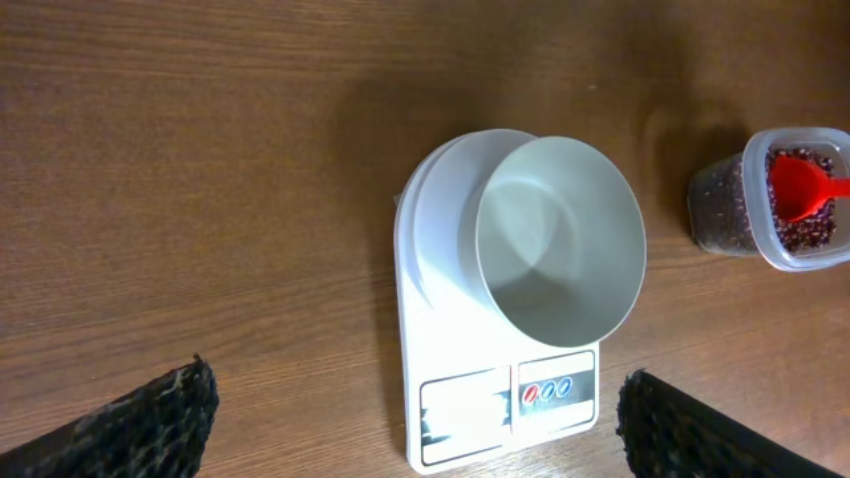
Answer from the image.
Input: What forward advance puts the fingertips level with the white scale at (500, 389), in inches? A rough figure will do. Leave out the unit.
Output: 6
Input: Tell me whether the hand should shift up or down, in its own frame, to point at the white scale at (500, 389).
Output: down
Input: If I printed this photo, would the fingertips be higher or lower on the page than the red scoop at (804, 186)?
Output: Lower.
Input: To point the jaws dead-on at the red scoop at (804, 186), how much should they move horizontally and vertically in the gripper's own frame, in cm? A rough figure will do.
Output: 33 right, then 5 down
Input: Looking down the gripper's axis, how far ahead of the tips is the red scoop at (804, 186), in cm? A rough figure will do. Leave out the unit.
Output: 29
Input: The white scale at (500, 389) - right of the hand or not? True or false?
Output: True.
